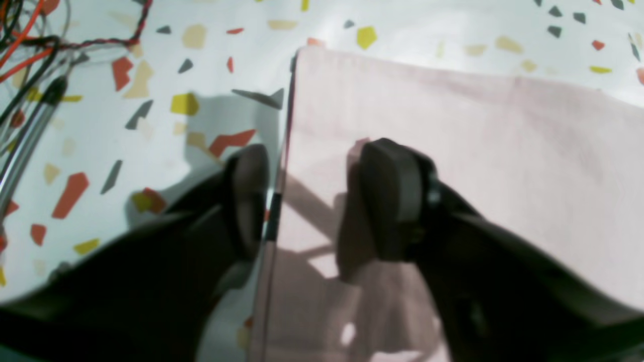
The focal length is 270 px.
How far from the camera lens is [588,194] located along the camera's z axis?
0.370 feet

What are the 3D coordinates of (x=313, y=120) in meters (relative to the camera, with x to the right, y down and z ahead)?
(-0.006, -0.028, 0.122)

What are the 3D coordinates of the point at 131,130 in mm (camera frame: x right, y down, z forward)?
(-89, -24, 122)

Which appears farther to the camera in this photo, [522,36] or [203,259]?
[522,36]

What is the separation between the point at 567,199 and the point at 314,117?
112mm

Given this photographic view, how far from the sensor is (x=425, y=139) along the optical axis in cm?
11.9

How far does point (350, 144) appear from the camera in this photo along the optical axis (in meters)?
0.12

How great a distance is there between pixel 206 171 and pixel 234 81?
4.3cm

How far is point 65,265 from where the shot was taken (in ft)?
0.37

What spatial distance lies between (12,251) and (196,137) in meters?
0.09

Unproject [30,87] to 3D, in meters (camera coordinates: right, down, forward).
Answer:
(-0.141, -0.046, 0.127)

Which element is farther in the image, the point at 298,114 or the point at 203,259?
the point at 298,114

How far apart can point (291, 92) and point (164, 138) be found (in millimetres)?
60

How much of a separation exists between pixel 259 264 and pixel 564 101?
0.15 meters

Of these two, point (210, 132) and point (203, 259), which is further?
point (210, 132)

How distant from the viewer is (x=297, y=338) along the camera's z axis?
4.19 inches

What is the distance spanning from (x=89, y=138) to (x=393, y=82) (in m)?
0.14

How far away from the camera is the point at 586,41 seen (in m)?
0.12

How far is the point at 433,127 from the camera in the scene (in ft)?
0.39

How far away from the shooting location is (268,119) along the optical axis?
122 mm

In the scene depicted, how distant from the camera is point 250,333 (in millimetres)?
107
